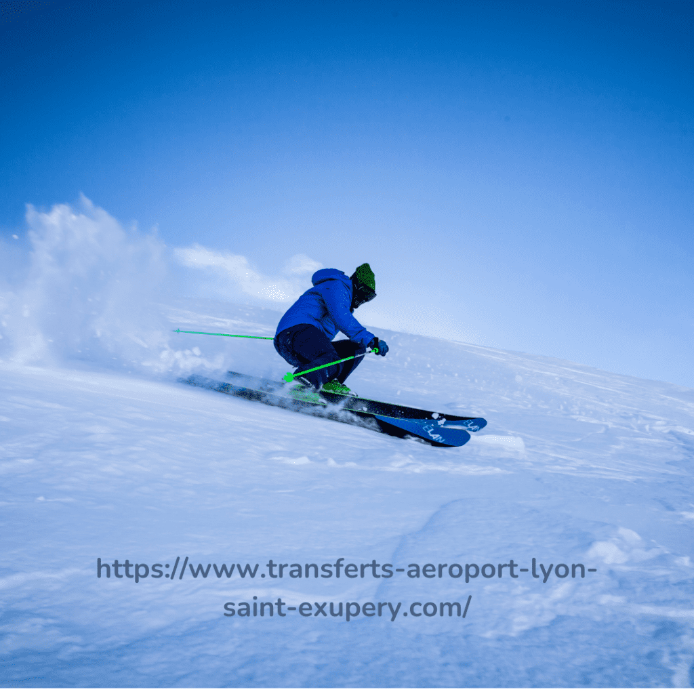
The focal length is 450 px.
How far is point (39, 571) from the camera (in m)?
0.964
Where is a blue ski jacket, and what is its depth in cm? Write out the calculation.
Position in the image: (327, 308)
Endpoints: (299, 297), (374, 336)
Size in pixels = sqrt((374 - 299)^2 + (336 - 297)^2) = 85 px
Actual size: about 49.7 cm
Depth = focal length * actual size / size in pixels = 450 * 49.7 / 85 = 263.1 cm
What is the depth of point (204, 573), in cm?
102.8
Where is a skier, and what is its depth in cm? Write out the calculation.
Position in the image: (325, 324)
Endpoints: (308, 387), (360, 265)
Size in pixels = sqrt((360 - 308)^2 + (387 - 265)^2) = 133 px
Actual size: about 77.8 cm
Depth = focal length * actual size / size in pixels = 450 * 77.8 / 133 = 263.2 cm
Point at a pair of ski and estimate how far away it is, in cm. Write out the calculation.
Position in the image: (351, 409)
Endpoints: (178, 379), (484, 425)
Size in pixels = sqrt((484 - 178)^2 + (425 - 379)^2) = 309 px
Actual size: about 170.9 cm
Depth = focal length * actual size / size in pixels = 450 * 170.9 / 309 = 248.9 cm
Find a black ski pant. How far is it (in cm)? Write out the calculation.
Position in the image: (317, 353)
Endpoints: (275, 339), (356, 366)
Size in pixels = sqrt((356 - 275)^2 + (366 - 339)^2) = 85 px
Actual size: about 49.2 cm
Depth = focal length * actual size / size in pixels = 450 * 49.2 / 85 = 260.5 cm
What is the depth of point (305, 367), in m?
2.561
